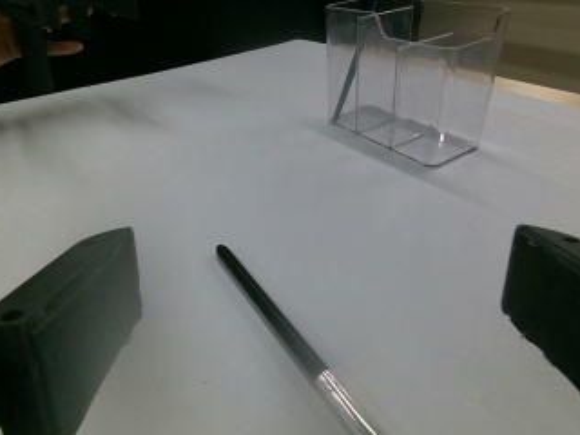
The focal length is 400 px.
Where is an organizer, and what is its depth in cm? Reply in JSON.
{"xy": [412, 49], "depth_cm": 26.3}
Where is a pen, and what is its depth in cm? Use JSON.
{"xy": [314, 367], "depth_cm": 16.3}
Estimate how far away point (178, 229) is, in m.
0.26
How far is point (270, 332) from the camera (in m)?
0.18
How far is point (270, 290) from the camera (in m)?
0.20
